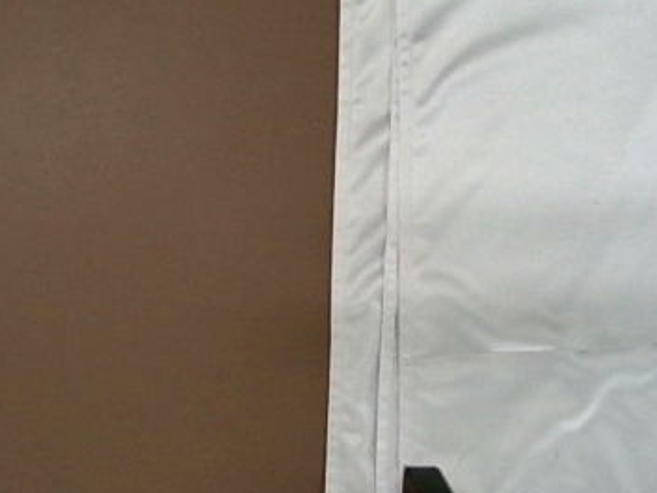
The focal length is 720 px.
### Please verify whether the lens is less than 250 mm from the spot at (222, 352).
no

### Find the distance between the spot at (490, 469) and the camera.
629 mm

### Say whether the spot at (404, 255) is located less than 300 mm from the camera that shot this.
no

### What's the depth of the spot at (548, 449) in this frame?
633 mm

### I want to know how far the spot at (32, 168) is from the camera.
553 mm

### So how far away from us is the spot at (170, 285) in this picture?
578 mm

